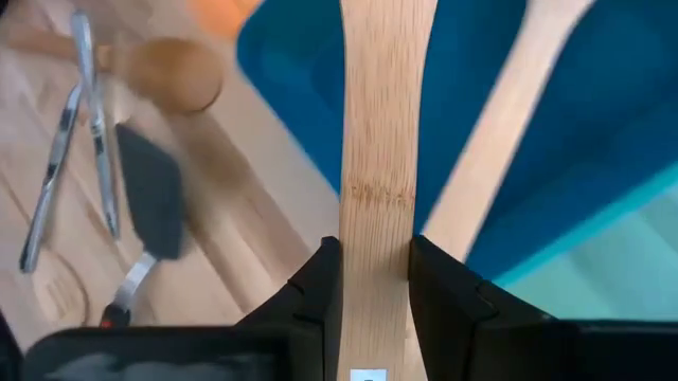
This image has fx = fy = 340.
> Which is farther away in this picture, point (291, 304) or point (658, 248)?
Point (658, 248)
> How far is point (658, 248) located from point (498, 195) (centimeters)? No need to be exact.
8cm
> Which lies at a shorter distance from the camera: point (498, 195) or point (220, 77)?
Point (498, 195)
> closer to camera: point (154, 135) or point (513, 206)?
Point (513, 206)
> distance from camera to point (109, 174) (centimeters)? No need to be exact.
33cm
